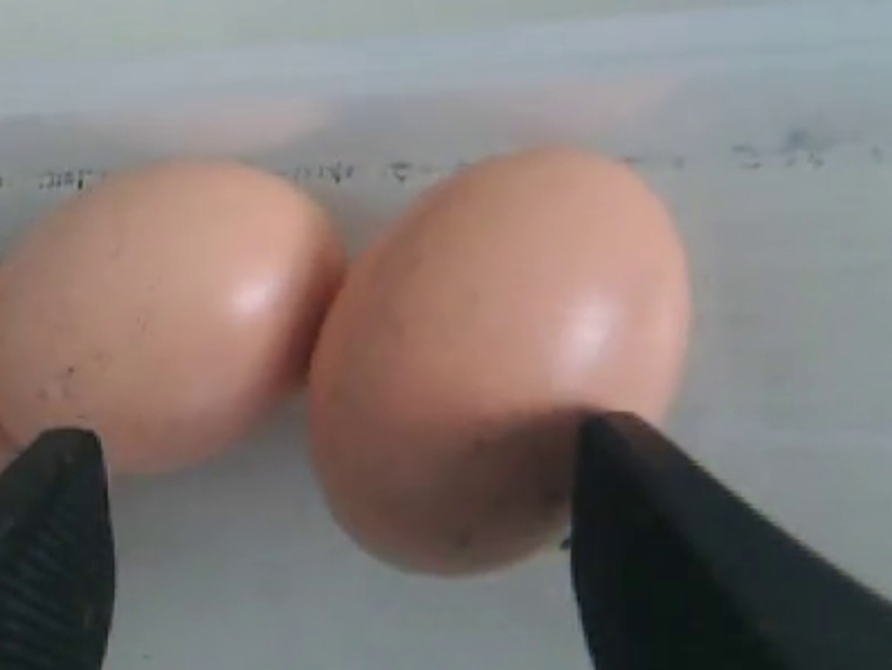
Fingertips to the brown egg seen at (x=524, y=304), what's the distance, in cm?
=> 3.0
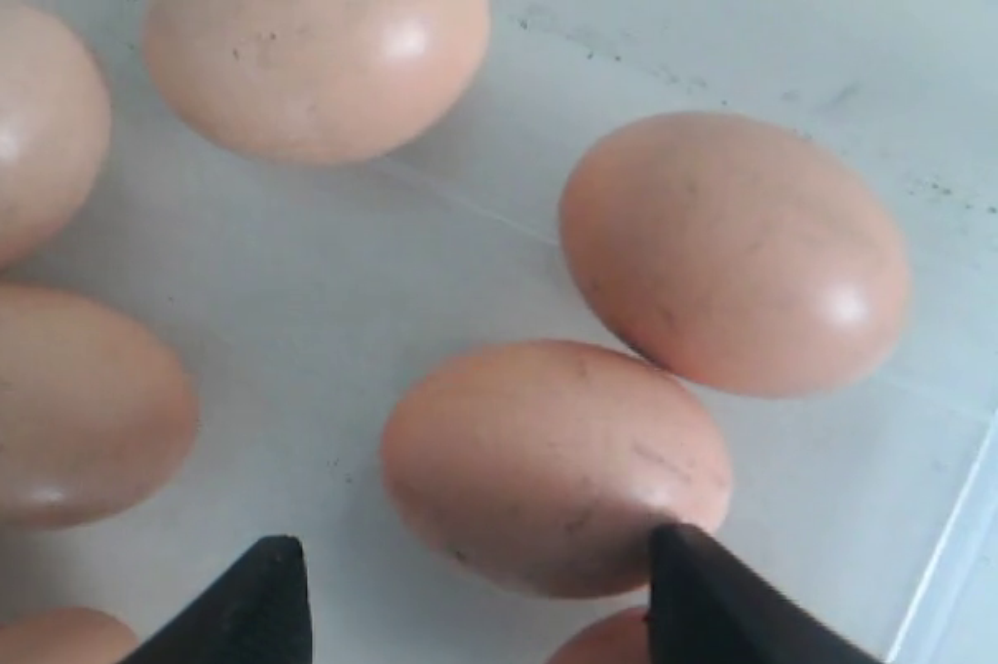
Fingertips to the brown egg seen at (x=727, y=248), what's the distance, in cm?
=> 6.1
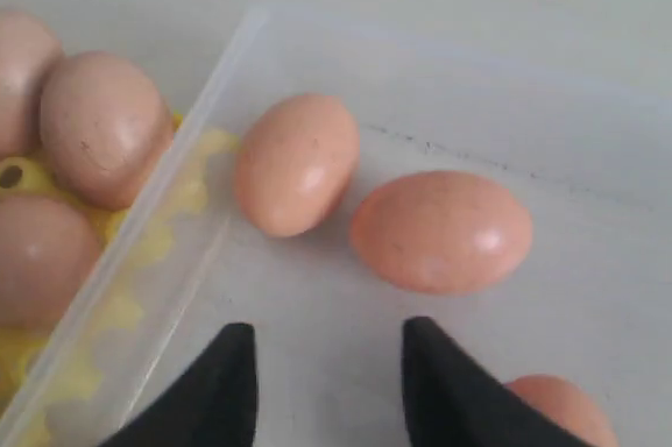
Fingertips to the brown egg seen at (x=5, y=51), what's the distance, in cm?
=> 14.9
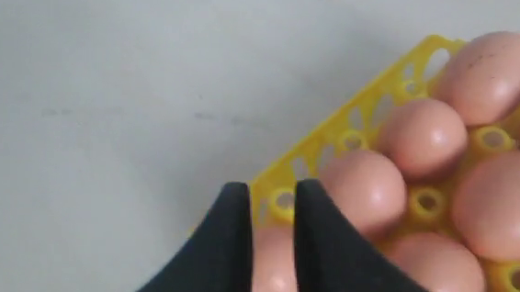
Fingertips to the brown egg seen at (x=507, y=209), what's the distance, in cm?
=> 11.3
